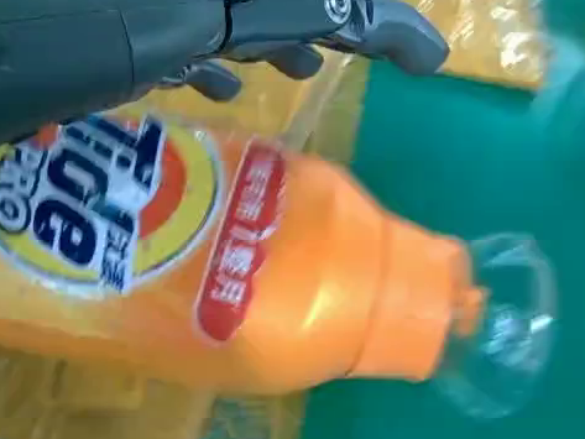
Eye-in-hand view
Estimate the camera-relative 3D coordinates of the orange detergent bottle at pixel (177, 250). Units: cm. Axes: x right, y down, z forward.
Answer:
(-3.6, 1.4, 15.2)
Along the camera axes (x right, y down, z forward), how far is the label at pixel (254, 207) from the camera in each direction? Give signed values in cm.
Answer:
(-1.5, 0.1, 15.7)
